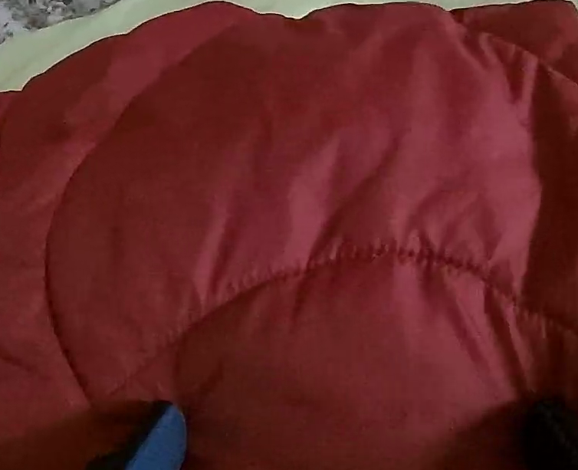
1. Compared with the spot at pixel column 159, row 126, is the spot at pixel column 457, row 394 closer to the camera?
yep
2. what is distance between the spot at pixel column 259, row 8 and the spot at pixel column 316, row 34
265 millimetres
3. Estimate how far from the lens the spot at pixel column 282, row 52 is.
146 millimetres
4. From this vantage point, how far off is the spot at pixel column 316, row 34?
151 millimetres
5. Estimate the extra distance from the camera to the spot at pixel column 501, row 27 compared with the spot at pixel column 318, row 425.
58 millimetres
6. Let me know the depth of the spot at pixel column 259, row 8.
379 millimetres
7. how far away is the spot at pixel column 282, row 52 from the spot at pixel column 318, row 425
112 millimetres
